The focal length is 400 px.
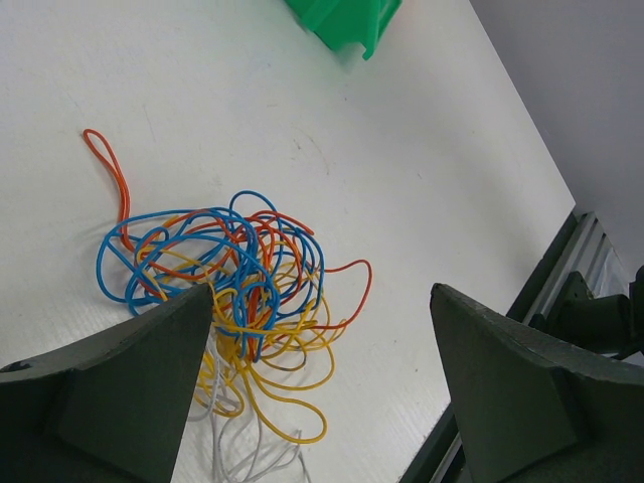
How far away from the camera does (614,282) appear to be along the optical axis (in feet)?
2.073

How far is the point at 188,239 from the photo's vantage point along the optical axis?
0.220m

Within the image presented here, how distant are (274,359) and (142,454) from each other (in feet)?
0.460

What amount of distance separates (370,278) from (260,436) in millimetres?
138

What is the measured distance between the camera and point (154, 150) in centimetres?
22.5

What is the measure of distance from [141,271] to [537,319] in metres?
0.424

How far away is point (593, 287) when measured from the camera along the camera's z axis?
569 mm

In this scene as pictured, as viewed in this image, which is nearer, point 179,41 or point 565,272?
point 179,41

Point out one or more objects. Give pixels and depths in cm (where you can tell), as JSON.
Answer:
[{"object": "counter", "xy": [332, 91], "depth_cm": 34.0}, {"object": "worktop", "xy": [253, 91], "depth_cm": 28.4}, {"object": "cables", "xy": [232, 292]}]

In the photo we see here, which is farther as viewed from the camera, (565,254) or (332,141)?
(565,254)

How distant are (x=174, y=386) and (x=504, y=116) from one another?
0.593m

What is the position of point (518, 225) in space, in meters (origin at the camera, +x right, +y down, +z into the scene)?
(0.240, -0.027, 0.485)

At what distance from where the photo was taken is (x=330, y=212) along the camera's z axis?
295mm

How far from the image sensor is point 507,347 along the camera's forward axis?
0.284 feet

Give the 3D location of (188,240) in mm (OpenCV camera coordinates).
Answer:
(-76, -4, 220)

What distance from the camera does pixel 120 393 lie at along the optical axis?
0.273ft

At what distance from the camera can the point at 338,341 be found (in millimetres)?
265

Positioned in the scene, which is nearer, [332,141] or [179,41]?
[179,41]
